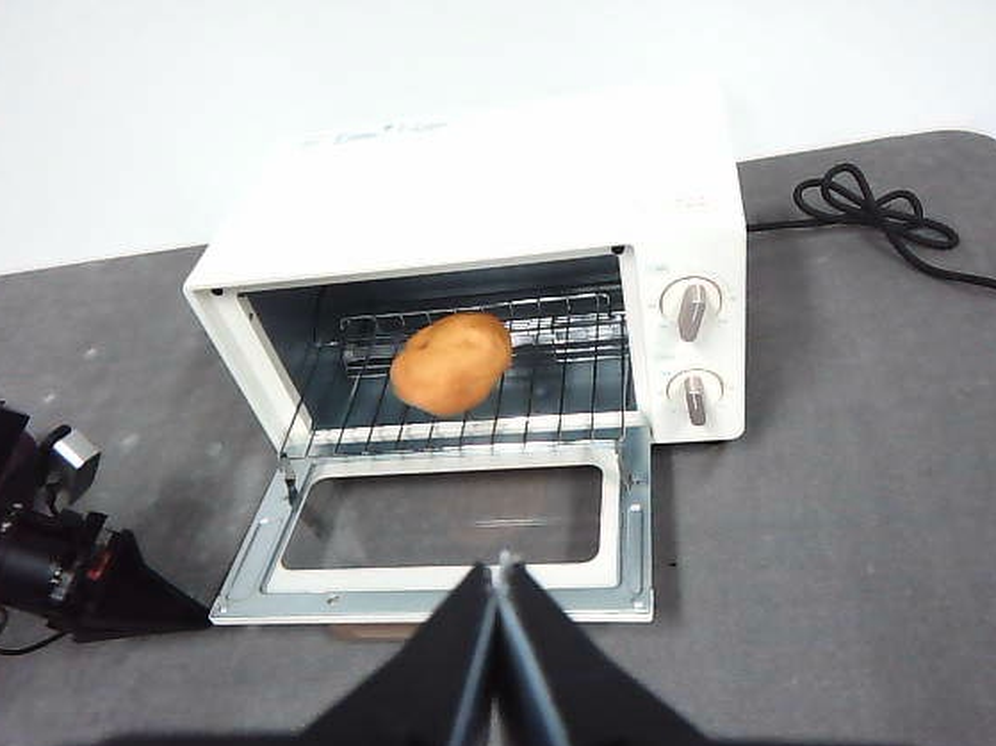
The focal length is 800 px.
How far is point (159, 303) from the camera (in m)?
0.91
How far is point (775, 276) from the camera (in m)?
0.74
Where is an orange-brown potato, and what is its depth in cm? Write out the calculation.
Location: (448, 365)
Endpoints: (396, 393), (508, 337)
Apparent span = √((508 − 396)² + (393 − 337)²) = 125 px
Actual span ≈ 8.6 cm
Depth = focal length × actual span ÷ apparent span = 800 × 8.6 ÷ 125 = 55.0 cm
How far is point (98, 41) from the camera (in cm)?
82.1
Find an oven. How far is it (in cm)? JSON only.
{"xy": [574, 227], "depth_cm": 48.2}
